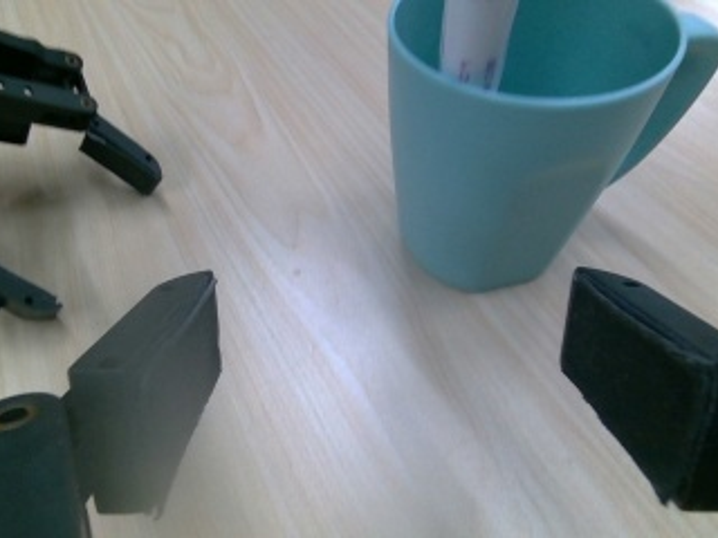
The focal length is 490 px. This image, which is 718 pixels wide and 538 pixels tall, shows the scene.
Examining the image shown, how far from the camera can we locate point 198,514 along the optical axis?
0.530 ft

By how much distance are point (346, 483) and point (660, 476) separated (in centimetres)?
11.3

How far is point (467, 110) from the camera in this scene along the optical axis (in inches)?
5.23

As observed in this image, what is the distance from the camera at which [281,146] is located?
26.9cm

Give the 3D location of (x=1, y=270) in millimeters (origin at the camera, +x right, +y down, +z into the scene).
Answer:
(-139, 0, 185)

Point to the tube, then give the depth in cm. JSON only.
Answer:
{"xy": [476, 39], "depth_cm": 12.5}

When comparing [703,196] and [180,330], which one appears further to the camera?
[703,196]

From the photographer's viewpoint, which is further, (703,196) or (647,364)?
(703,196)

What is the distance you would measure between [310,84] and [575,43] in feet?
0.549

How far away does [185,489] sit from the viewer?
0.546ft

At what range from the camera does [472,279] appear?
201 millimetres

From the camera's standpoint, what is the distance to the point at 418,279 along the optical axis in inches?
8.42

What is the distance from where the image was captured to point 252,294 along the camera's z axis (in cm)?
21.2

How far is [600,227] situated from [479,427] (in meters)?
0.116

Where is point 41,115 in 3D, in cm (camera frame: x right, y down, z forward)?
(-14.3, -6.9, 21.5)

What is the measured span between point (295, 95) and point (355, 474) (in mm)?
223

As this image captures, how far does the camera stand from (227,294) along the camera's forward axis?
0.213 metres

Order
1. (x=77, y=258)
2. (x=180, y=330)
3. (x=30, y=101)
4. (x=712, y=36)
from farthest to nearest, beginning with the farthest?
(x=77, y=258) > (x=30, y=101) > (x=712, y=36) > (x=180, y=330)

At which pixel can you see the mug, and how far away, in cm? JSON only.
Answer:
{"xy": [526, 158], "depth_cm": 14.0}
